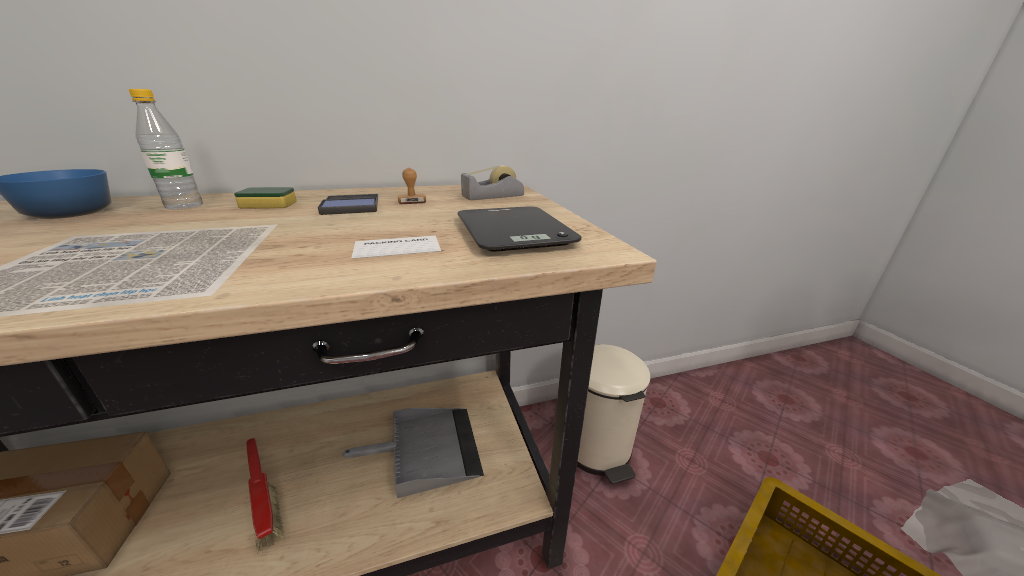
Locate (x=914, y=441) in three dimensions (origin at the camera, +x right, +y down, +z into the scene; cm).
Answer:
(152.7, 58.2, 136.9)

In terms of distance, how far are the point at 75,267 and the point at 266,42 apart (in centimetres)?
60.5

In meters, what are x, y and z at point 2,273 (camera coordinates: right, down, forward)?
(-0.636, -0.018, 0.451)

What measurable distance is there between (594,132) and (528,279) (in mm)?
801

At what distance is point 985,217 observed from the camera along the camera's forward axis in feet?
5.001

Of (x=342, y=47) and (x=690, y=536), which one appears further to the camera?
(x=690, y=536)

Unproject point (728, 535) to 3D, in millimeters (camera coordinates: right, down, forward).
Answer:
(629, 720, 1050)

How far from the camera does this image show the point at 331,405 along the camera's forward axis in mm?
1142

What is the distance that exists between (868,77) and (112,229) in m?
2.199

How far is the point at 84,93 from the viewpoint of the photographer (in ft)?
2.440

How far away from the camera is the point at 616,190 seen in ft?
3.956

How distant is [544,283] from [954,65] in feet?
6.889

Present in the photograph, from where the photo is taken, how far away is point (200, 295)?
0.410 m

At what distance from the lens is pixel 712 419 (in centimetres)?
144.7

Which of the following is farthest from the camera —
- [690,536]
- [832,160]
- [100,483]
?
[832,160]

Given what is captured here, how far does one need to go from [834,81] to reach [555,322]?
148.7 centimetres

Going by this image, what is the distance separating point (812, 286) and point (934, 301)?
0.543 metres

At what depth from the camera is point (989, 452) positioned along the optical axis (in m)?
1.331

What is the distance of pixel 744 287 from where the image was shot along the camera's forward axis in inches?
63.17

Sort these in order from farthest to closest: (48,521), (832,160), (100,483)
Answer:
(832,160), (100,483), (48,521)

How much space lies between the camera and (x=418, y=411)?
1.087 meters

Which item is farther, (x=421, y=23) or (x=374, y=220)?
(x=421, y=23)

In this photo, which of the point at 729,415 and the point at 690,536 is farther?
the point at 729,415
